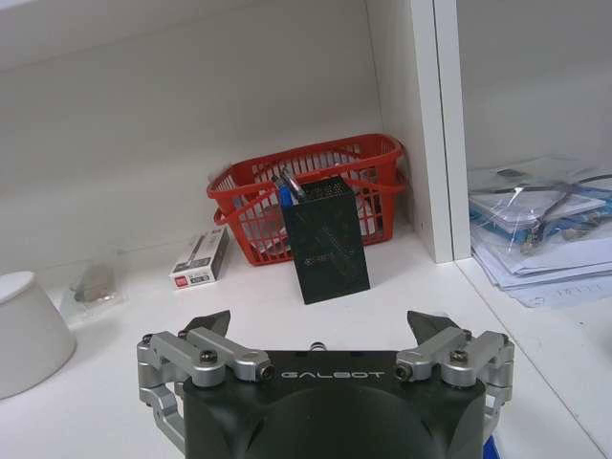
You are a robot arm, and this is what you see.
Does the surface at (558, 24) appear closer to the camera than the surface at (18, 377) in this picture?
nope

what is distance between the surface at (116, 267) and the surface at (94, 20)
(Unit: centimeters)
34.7cm

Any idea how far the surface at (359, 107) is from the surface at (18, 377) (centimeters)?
53.7cm

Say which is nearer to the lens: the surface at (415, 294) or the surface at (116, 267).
the surface at (415, 294)

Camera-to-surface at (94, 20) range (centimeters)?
41.5cm

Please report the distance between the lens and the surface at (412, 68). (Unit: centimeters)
35.4cm

